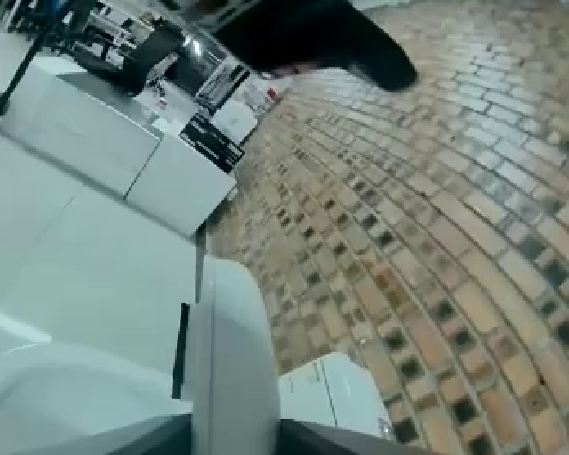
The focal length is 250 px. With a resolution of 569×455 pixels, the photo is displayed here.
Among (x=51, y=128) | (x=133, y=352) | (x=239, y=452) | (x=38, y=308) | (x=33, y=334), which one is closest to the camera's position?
(x=239, y=452)

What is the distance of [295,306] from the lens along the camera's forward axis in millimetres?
772

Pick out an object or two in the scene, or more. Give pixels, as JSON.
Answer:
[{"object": "seat", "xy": [33, 396]}]

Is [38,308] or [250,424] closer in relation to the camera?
[250,424]

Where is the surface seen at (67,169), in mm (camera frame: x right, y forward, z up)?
(-1196, 1117, 413)

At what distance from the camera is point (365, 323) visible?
1.933 ft

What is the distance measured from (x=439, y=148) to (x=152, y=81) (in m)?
4.921

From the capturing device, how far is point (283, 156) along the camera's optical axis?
4.844ft

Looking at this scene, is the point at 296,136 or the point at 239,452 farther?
the point at 296,136

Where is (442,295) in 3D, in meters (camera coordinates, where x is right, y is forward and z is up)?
(0.360, 0.512, -0.133)

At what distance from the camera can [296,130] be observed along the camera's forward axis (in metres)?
1.562

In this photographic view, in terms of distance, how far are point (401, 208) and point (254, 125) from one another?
172.8 centimetres

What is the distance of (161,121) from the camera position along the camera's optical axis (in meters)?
1.528

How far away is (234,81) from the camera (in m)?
2.894

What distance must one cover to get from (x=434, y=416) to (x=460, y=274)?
30.8cm

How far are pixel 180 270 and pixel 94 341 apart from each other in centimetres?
69.7

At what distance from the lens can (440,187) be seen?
0.676 metres

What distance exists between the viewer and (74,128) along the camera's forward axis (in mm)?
1038
